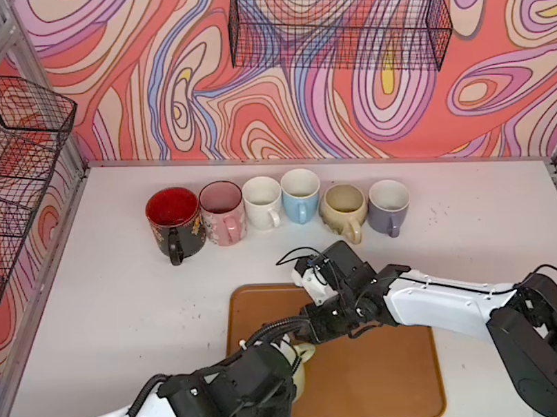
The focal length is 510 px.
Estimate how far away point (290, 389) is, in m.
0.72
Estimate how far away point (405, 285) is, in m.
0.67
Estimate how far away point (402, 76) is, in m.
1.10
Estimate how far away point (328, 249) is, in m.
0.76
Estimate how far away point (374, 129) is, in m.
1.21
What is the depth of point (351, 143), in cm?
124.0
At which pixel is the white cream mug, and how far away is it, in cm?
(261, 194), 107.1 cm
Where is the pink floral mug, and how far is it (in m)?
(221, 209), 1.004 m
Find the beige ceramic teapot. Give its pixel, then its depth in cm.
(344, 202), 111.0 cm
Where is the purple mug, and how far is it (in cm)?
(387, 205), 110.8 cm
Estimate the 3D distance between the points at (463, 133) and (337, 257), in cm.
61.5
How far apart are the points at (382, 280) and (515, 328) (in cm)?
22.7
